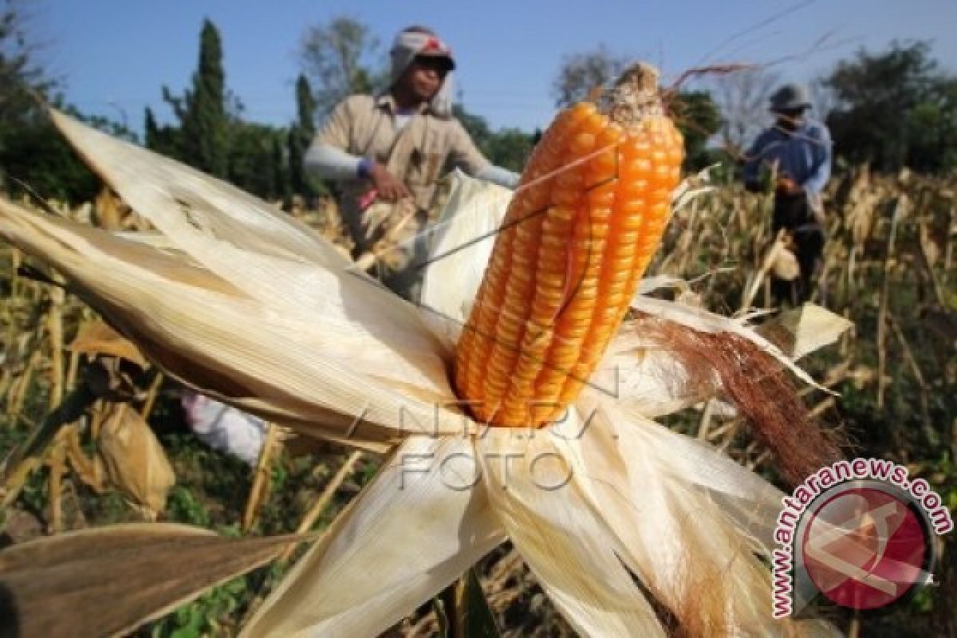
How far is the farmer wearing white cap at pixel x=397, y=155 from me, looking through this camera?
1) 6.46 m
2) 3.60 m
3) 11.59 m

2

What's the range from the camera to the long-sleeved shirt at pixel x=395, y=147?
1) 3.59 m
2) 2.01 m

1

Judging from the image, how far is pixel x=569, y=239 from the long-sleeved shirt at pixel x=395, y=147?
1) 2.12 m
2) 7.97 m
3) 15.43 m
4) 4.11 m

1

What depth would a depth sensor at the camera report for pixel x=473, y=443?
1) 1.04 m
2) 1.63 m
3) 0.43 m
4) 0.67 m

2

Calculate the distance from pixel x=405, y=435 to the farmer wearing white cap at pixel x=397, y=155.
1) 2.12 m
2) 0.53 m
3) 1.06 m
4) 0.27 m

1

